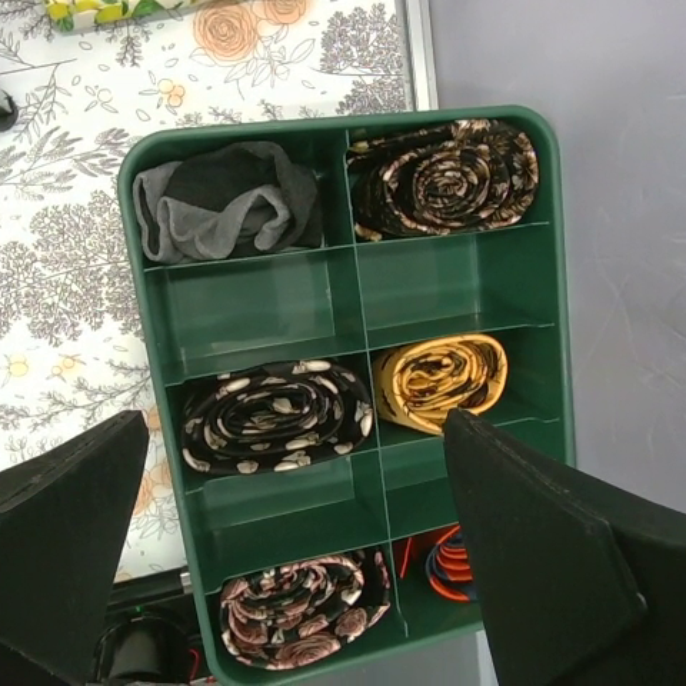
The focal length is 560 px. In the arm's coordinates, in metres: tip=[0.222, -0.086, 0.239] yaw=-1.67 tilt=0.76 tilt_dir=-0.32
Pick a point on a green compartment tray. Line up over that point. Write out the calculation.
Green compartment tray: at (348, 299)
Where the gripper would land: (230, 332)
Offset right in the image ≈ 0.068 m
Offset up in the image ≈ 0.023 m
Image right, in the arm's axes = (cos(yaw), sin(yaw)) = (cos(-1.67), sin(-1.67)) = (-0.099, -0.995)
Image up, in the arm's axes = (-sin(yaw), cos(yaw)) = (0.995, -0.099)
Move = offset right × image right + offset up × image up = 0.068 × (-0.099, -0.995) + 0.023 × (0.995, -0.099) = (0.016, -0.070) m
Target = tip + move = (0.222, -0.086) + (0.016, -0.070) = (0.238, -0.156) m
Distance to move = √(0.016² + (-0.070)²) = 0.072 m
Lined up to begin with (within 0.02 m)? 0.072 ≥ 0.02, so no
